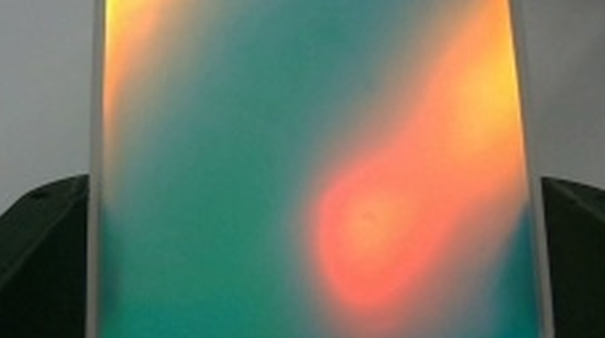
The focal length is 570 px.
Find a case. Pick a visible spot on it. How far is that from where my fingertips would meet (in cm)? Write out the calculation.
Where the fingertips would meet: pixel (319, 202), depth ≈ 11.2 cm
Case: pixel (302, 180), depth ≈ 8.0 cm
Forward = object depth - fingertip depth = 8.0 - 11.2 = -3.2 cm
Right of the fingertips ≈ -0.5 cm
Down from the fingertips ≈ -0.5 cm
Straight-line distance = sqrt(forward^2 + right^2 + down^2) = sqrt((-3.2)^2 + (-0.5)^2 + (-0.5)^2) = 3.3 cm
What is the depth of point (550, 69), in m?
0.254
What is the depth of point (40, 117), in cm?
24.9
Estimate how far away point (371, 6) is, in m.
0.084
